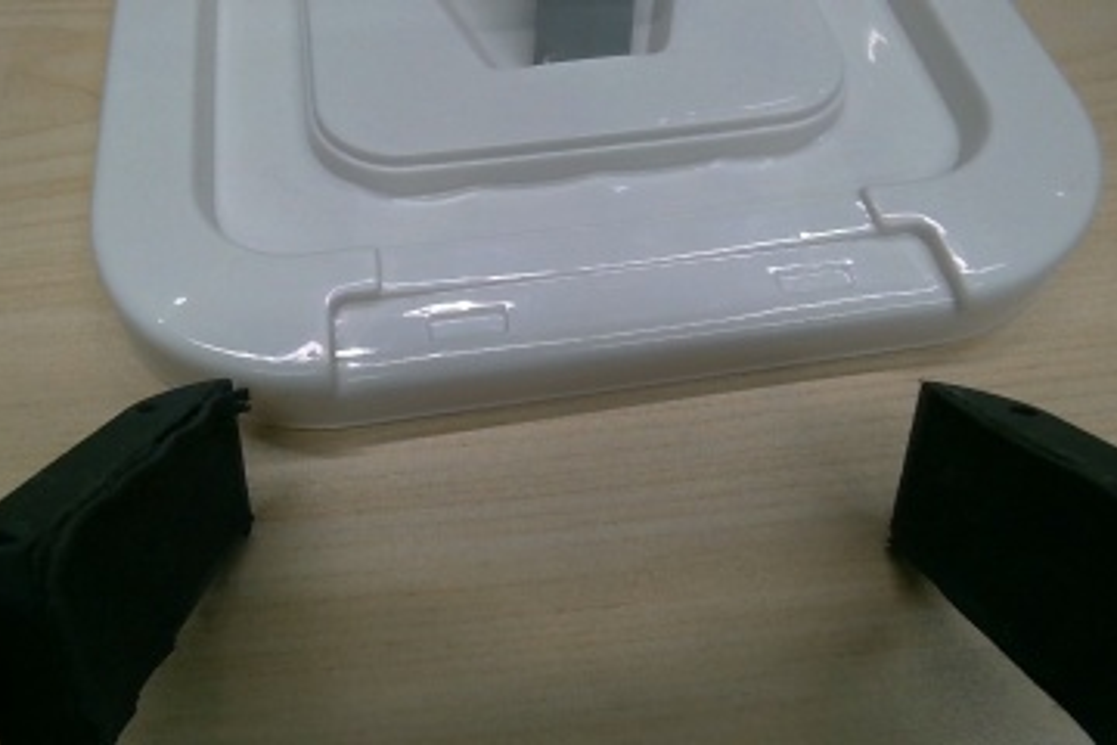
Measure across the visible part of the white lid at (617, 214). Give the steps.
True size ≈ 16.3 cm
Edges: (94, 214), (1090, 214)
Size in pixels = 1090 − 94 = 996 px
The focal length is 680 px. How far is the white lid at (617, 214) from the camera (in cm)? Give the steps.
Distance from the camera = focal length × true size / size in pixels = 680 × 16.3 / 996 = 11.1 cm
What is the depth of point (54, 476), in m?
0.063
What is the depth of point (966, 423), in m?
0.074
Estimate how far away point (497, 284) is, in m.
0.104
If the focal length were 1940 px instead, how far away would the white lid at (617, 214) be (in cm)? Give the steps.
Distance from the camera = focal length × true size / size in pixels = 1940 × 16.3 / 996 = 31.7 cm
